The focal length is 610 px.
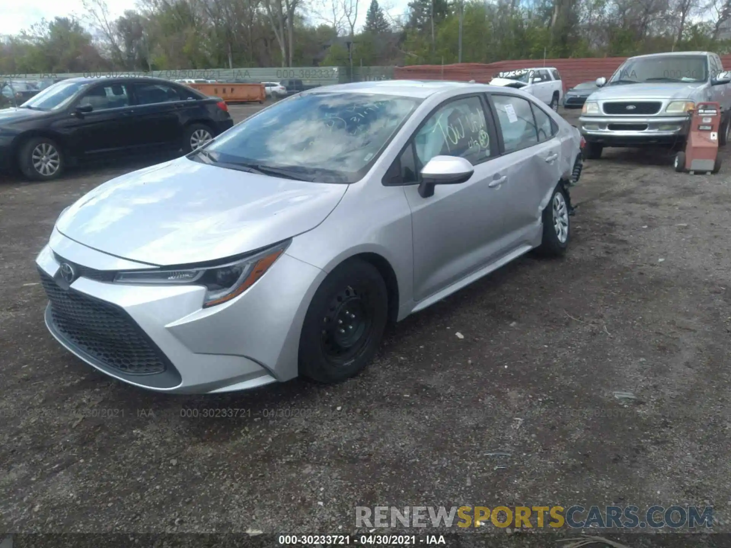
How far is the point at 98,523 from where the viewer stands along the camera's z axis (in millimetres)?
2438

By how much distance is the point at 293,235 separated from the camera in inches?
117

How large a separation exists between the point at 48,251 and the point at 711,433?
3.58 m

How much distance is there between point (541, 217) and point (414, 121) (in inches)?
72.6

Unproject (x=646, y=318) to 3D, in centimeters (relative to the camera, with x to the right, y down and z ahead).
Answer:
(199, 32, 429)

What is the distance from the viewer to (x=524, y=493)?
260 centimetres

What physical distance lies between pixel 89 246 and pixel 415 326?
84.1 inches

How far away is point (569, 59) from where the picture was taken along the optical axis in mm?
32312

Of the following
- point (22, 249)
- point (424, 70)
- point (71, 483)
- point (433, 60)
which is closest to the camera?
point (71, 483)

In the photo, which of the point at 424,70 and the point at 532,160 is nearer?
the point at 532,160

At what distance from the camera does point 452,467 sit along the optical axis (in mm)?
2760

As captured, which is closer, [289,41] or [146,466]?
[146,466]

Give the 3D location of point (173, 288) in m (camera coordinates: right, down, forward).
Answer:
(-0.87, 0.06, 2.75)

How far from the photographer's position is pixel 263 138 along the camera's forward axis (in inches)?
161

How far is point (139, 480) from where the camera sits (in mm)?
2676

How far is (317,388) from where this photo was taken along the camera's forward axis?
338cm

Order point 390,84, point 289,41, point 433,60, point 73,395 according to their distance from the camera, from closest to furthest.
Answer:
point 73,395 → point 390,84 → point 433,60 → point 289,41

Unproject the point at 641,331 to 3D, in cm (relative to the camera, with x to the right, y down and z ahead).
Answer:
(187, 39, 410)

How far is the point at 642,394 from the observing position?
11.0 ft

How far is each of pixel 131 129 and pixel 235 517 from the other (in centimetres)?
856

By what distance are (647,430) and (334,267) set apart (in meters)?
1.76

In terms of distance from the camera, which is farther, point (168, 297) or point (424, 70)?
point (424, 70)

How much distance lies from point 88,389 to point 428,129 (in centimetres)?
254
